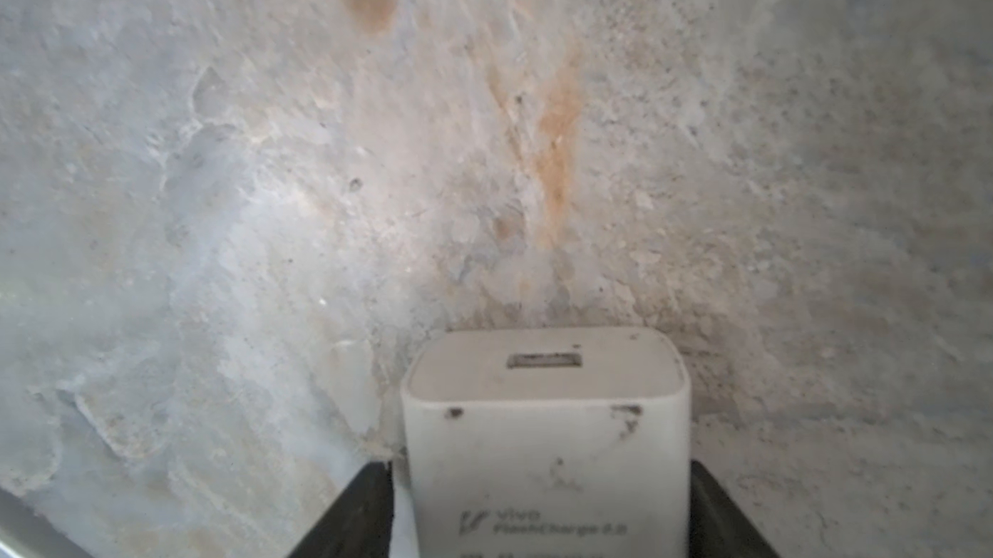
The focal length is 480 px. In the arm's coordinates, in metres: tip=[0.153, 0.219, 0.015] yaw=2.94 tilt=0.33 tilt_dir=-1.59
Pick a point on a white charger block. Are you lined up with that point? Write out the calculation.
White charger block: pixel (544, 462)
Spot straight below the gripper: (529, 486)
Error right in the image: about 0.004 m
Error up in the image: about 0.017 m
Image right, in the arm's axes = (cos(yaw), sin(yaw)) = (cos(2.94), sin(2.94)) = (-0.980, 0.200)
Image up, in the arm's axes = (-sin(yaw), cos(yaw)) = (-0.200, -0.980)
Move = error right * image right + error up * image up = 0.004 * (-0.980, 0.200) + 0.017 * (-0.200, -0.980) = (-0.007, -0.016) m
Target = tip + move = (0.153, 0.219) + (-0.007, -0.016) = (0.146, 0.203) m
Length of the move = sqrt((-0.007)^2 + (-0.016)^2) = 0.017 m
Lined up (within 0.02 m)? 0.017 < 0.02, so yes
